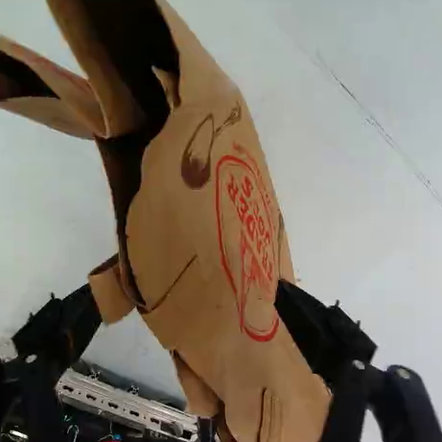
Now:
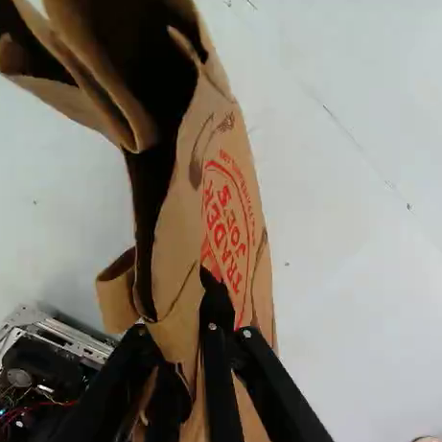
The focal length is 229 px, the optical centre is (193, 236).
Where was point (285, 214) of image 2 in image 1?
[295, 222]
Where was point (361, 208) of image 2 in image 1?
[390, 212]
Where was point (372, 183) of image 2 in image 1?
[403, 181]
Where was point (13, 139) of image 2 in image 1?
out of view
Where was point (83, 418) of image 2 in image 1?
on the gripper
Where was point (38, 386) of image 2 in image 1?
[9, 433]
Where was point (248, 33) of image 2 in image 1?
out of view
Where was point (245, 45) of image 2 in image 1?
[239, 8]
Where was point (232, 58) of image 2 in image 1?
[222, 27]
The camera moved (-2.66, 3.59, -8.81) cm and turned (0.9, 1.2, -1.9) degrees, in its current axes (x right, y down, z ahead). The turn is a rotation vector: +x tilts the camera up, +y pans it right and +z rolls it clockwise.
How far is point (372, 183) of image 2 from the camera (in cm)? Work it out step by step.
Match in image 1: (403, 181)
Lens distortion: too large to triangulate
Estimated depth ≈ 47.4 cm
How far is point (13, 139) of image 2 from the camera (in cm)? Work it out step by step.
Match in image 1: out of view, so can't triangulate
Estimated depth ≈ 43.4 cm
